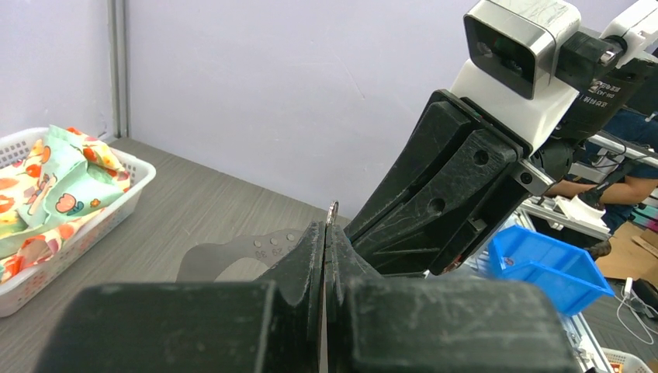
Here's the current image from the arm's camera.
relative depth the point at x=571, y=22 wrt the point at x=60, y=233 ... -31.8 centimetres
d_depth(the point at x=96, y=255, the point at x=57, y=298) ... 7.9 centimetres
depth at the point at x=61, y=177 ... 50.3 centimetres
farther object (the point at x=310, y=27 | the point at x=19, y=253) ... the point at x=310, y=27
